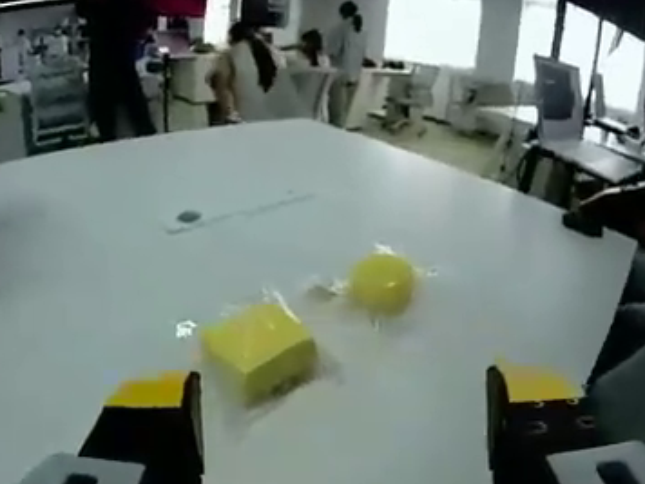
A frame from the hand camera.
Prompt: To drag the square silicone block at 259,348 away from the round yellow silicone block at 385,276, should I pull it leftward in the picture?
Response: yes

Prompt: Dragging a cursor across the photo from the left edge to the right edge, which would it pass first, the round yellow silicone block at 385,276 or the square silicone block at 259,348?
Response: the square silicone block

